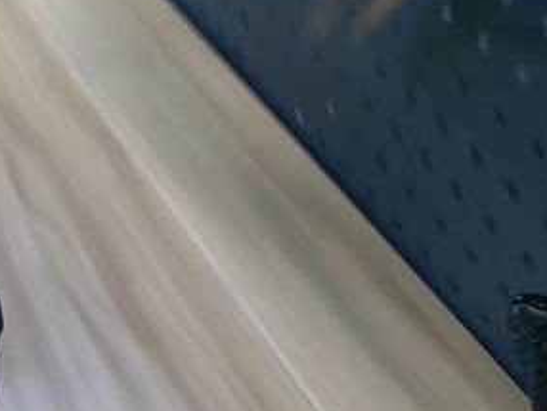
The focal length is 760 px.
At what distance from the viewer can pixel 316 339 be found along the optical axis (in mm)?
386

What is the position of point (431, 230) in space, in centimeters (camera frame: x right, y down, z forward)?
(8.2, 1.4, 41.2)

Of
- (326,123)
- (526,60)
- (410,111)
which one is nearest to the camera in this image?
(526,60)

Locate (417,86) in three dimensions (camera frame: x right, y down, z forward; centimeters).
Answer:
(7.0, -5.8, 38.5)

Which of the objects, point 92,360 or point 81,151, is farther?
point 81,151

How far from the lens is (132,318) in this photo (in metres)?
0.374

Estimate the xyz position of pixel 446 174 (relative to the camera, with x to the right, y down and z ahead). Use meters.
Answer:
(0.085, -0.015, 0.388)

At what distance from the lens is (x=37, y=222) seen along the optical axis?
0.405m

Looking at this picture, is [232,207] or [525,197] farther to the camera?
[232,207]

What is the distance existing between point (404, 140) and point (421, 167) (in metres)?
0.017

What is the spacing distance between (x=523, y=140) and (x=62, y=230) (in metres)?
0.234

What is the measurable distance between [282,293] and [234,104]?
15.5 centimetres

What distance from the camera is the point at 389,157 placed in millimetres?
422

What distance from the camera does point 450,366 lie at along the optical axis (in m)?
0.390

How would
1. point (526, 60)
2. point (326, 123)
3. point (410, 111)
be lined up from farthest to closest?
point (326, 123) > point (410, 111) > point (526, 60)

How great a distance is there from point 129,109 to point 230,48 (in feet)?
0.298

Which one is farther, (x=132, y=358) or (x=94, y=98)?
(x=94, y=98)

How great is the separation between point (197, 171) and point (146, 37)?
139 millimetres

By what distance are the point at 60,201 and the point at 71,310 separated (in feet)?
0.251

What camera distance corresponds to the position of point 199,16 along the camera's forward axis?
0.551 metres

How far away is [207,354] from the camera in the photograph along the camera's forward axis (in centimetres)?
36.7

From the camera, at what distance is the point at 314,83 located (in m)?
0.459

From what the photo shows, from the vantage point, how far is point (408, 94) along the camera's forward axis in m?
0.393
